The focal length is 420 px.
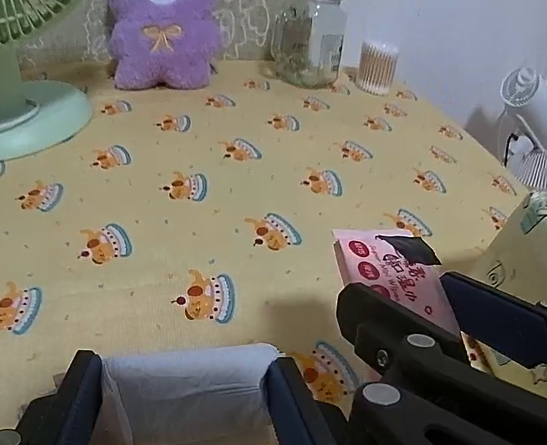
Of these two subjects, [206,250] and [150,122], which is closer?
[206,250]

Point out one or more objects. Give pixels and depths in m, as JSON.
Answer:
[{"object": "yellow worktop", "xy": [56, 256], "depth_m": 0.244}, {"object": "pink wipes pack", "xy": [388, 273], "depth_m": 0.146}, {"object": "purple plush", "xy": [164, 12], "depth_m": 0.428}, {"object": "pale tissue pack", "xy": [188, 401], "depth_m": 0.102}]

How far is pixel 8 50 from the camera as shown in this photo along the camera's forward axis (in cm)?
27.3

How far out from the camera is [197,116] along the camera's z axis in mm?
428

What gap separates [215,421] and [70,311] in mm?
149

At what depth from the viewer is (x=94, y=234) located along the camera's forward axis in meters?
0.267

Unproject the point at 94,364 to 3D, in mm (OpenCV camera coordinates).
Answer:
(-45, 37, 95)

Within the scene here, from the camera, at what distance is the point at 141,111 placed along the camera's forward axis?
425mm

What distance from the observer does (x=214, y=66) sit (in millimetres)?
566

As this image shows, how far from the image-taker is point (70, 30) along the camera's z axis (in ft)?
1.590

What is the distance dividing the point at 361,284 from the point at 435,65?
73.1cm

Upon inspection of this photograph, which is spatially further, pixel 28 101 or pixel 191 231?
pixel 28 101

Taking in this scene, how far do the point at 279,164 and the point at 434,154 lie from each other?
19.8 centimetres

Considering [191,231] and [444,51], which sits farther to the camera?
[444,51]

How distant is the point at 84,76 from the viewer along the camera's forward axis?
490 mm

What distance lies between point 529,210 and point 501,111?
0.809 meters

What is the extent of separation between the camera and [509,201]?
40.0cm

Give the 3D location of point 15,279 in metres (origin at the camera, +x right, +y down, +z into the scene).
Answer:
(-0.159, 0.034, 0.222)
